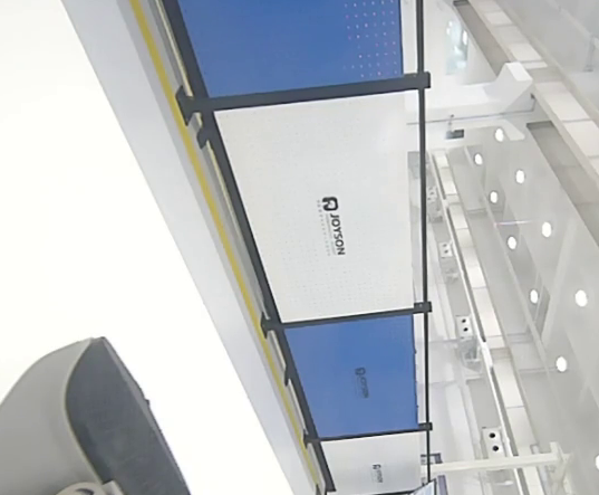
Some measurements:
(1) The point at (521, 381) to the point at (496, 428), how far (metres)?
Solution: It comes to 0.731 m.
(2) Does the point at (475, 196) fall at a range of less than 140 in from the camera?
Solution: no
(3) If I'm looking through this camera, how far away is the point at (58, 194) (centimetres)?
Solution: Depth: 38.5 cm.
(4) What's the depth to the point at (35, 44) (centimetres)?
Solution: Looks like 39.3 cm.
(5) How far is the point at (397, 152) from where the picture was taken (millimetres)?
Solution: 2318 mm or so.
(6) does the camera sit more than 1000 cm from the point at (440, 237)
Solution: no
